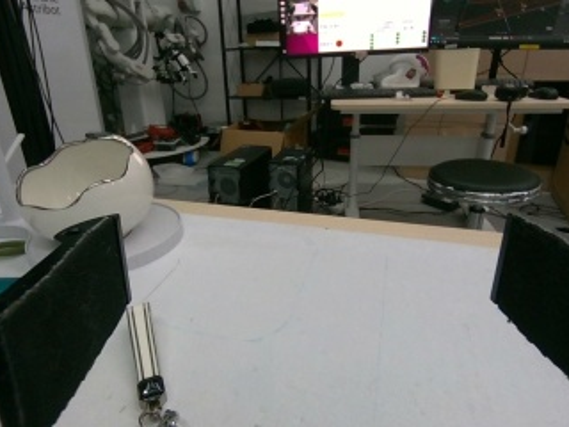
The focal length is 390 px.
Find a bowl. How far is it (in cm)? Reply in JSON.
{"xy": [96, 162], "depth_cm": 44.0}
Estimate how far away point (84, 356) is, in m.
0.074
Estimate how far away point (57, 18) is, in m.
2.056
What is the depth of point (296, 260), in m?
0.390
